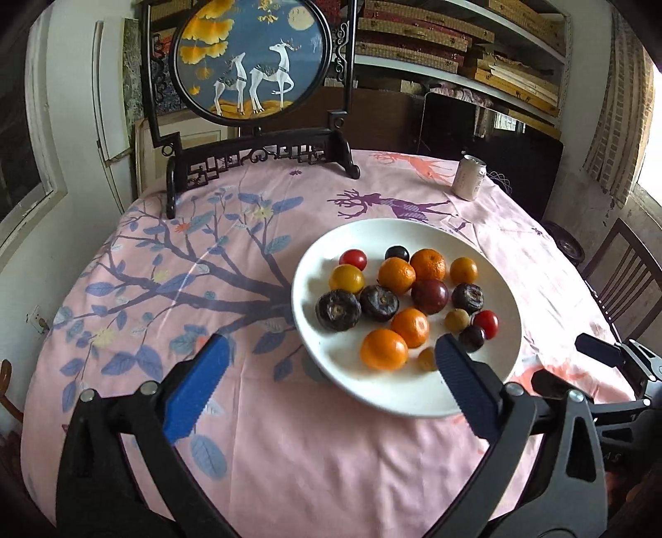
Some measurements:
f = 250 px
**Measure the width of the dark wrinkled fruit from the image. Answer in a sentence.**
The dark wrinkled fruit has a width of 40 mm.

**What's nearer the camera in this picture, the drink can or the dark-framed round deer screen? Answer in a sentence.**
Between the drink can and the dark-framed round deer screen, the one more in the foreground is the dark-framed round deer screen.

**Say which is more distant from the camera: the dark wrinkled fruit or the white plate. Answer in a sentence.**
Ranking the dark wrinkled fruit and the white plate by depth, the farther comes out as the white plate.

